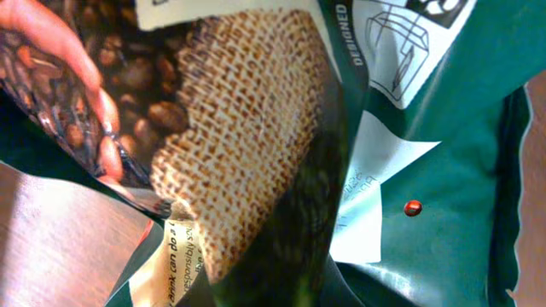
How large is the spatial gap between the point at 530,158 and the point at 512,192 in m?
0.020

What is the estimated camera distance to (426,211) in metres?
0.156

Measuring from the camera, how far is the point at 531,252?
0.152 m

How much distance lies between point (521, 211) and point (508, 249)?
0.074 feet

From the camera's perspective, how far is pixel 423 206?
0.155 meters

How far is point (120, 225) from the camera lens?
0.536ft

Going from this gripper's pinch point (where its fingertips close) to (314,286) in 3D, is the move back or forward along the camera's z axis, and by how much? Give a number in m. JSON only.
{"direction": "back", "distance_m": 0.034}

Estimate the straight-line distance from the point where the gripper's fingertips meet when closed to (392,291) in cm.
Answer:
10.5

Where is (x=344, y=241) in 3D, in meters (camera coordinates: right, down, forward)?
(0.040, 0.050, 0.157)

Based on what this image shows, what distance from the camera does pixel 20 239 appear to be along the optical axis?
169 millimetres

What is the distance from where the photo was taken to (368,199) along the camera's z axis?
155mm

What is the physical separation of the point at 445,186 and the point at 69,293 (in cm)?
23.7

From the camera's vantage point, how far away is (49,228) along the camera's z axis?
16.7cm

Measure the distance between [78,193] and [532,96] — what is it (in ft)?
0.825

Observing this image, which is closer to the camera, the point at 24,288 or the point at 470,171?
the point at 470,171

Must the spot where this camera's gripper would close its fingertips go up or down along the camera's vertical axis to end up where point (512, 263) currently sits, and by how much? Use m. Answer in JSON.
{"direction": "down", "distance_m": 0.028}

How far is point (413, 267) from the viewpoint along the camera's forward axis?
0.157 metres

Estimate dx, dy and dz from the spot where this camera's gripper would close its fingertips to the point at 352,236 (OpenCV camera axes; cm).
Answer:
(4.6, 1.3, 6.2)

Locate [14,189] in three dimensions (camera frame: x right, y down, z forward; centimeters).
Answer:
(-15.4, 2.1, 16.3)

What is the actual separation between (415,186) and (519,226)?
61 mm

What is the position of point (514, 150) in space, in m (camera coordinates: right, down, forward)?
(0.130, -0.002, 0.148)

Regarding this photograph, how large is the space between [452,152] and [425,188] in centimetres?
2.4

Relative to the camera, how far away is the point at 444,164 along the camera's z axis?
0.494 ft

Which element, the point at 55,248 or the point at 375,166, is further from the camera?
the point at 55,248

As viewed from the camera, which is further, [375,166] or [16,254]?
[16,254]
